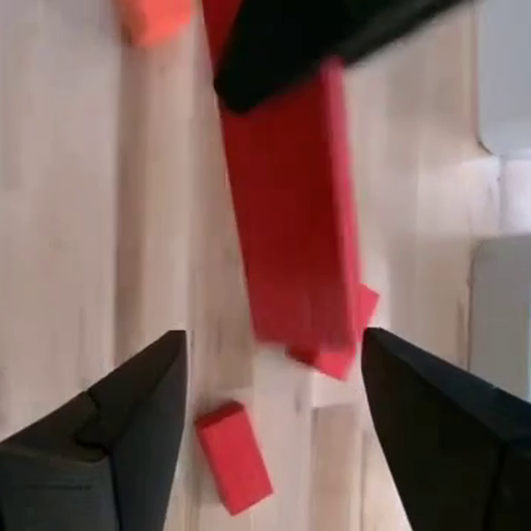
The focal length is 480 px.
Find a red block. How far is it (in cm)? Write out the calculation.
Position in the image: (223, 427)
Endpoints: (210, 466), (258, 448)
Size in pixels = sqrt((258 - 210)^2 + (466 - 448)^2) = 51 px
Real size: about 3.2 cm
Depth = focal length * real size / size in pixels = 480 * 3.2 / 51 = 30.1 cm
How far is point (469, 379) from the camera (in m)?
0.079
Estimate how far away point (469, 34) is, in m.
0.378
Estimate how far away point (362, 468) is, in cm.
34.5
